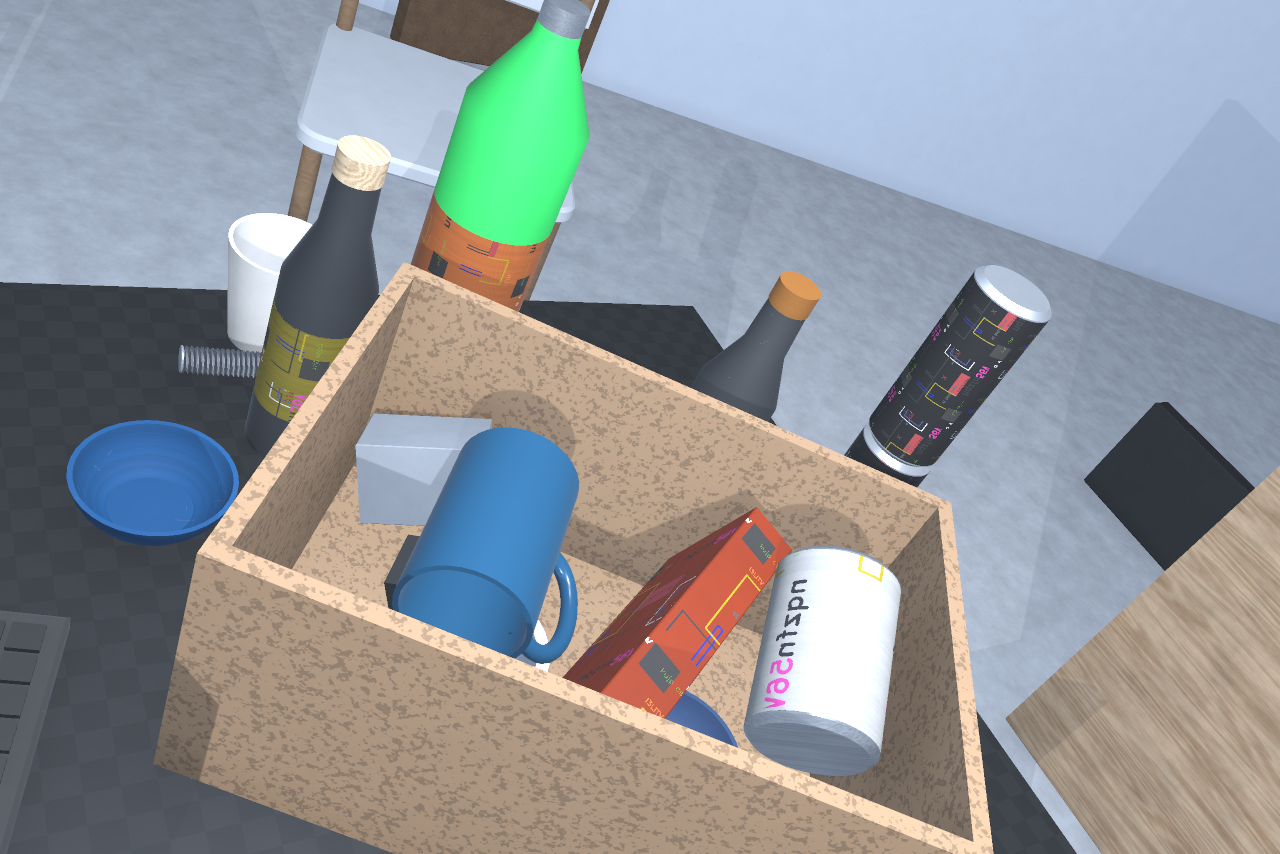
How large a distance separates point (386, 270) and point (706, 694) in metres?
1.639

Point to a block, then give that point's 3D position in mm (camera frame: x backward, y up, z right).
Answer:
(408, 464), at (-652, -23, -142)

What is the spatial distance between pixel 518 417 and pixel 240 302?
228 mm

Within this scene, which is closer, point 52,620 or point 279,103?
point 52,620

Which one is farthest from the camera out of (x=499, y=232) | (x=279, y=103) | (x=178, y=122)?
(x=279, y=103)

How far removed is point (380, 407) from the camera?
2.311 ft

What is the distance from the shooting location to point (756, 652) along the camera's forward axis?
76.1cm

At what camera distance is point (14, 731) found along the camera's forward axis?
0.511 m

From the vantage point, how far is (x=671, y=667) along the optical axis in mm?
561

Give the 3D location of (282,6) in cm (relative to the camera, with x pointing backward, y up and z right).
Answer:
(-284.0, 112.6, -95.7)

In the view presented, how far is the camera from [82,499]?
617 mm

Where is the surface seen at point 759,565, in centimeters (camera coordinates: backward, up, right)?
(-63.3, -8.3, 7.1)

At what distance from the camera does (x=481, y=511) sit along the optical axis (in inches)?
20.69

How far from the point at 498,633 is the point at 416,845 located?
4.63 inches

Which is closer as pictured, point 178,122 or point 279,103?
point 178,122

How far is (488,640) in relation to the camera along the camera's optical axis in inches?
21.52

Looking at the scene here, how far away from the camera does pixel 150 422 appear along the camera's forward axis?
2.163ft

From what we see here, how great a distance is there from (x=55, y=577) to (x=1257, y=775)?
5.328ft
